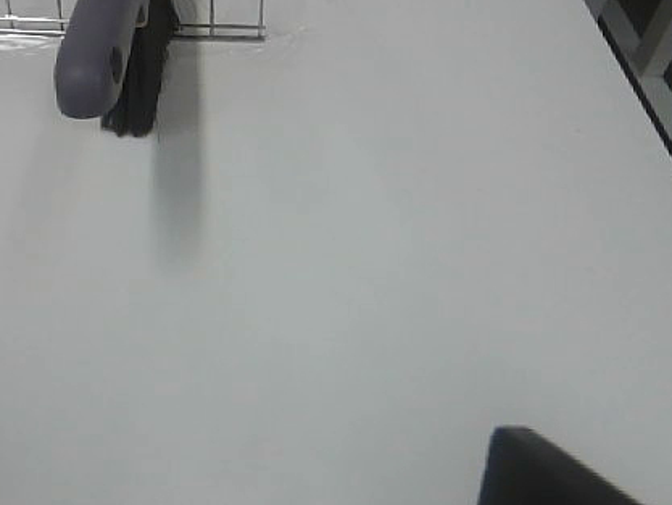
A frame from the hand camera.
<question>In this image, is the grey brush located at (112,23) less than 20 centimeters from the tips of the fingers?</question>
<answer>no</answer>
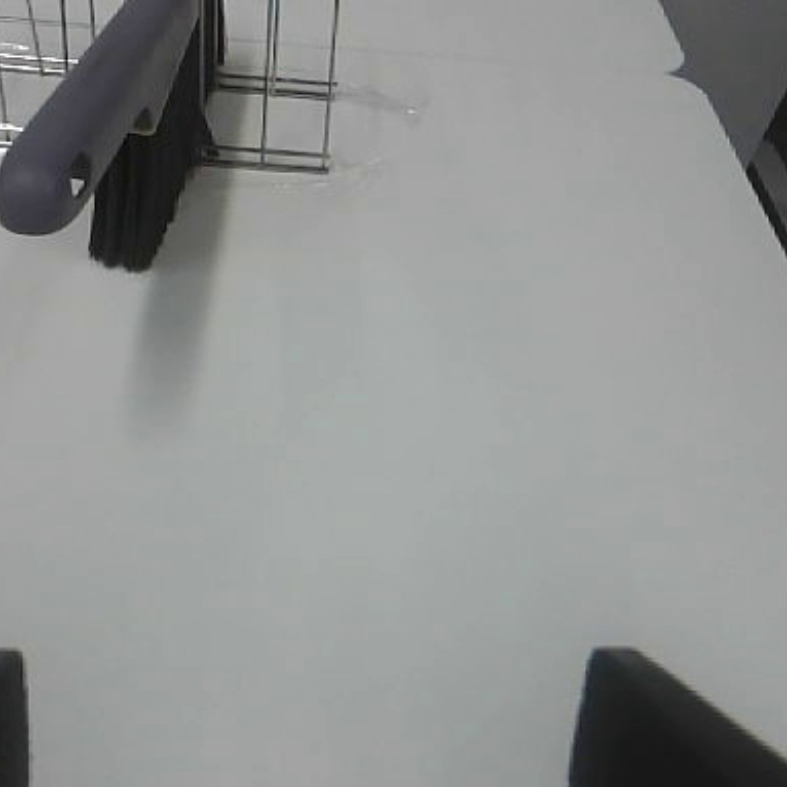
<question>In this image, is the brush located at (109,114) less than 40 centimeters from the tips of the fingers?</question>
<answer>yes</answer>
